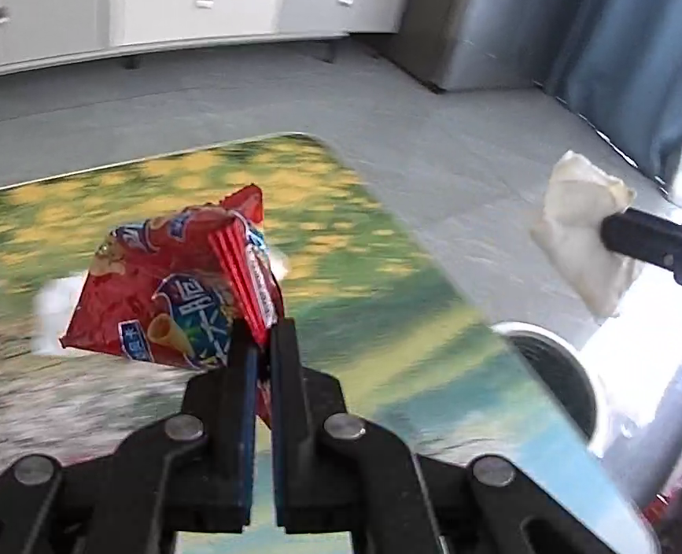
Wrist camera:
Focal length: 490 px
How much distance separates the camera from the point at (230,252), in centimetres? 11.3 centimetres.
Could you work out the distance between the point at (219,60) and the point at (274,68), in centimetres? 20.7 centimetres.
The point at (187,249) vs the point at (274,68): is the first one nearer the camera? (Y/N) Y.
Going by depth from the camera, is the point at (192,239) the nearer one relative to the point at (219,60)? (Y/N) Y.
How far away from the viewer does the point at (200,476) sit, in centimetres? 7.5 centimetres.
